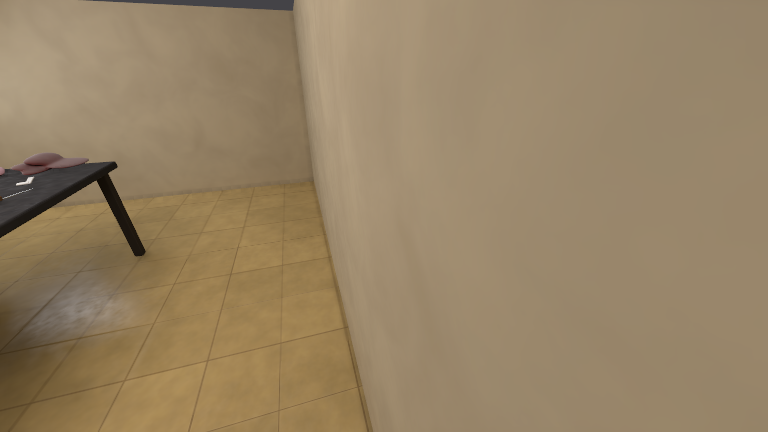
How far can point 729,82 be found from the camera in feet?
0.30

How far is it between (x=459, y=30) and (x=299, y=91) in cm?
341.2

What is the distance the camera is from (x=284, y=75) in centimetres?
310.8

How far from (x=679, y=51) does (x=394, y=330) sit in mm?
568

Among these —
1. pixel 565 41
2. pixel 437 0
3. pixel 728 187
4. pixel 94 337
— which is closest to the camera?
pixel 728 187

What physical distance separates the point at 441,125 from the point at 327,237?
90.41 inches

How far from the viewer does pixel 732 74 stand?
0.09 meters

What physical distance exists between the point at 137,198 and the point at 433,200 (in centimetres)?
410.5

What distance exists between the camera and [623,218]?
0.13m

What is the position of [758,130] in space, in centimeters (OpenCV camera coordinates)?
(11.7, -2.7, 8.8)

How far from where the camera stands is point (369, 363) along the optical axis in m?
1.01

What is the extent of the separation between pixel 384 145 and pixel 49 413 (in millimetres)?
1936

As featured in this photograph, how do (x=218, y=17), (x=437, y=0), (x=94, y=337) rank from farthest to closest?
(x=218, y=17), (x=94, y=337), (x=437, y=0)

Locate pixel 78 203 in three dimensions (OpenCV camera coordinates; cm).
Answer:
(-335.1, -13.7, 308.4)

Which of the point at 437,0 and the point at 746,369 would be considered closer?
the point at 746,369

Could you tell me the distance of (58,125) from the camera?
9.008 feet

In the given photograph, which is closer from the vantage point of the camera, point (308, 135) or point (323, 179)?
point (323, 179)

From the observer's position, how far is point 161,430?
1.18 m

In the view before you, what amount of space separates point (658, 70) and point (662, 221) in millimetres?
60

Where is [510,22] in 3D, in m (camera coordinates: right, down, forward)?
(0.079, -0.121, 0.177)

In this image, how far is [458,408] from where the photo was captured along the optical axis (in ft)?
1.08

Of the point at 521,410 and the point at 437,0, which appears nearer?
the point at 521,410

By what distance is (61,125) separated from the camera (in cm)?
275.2
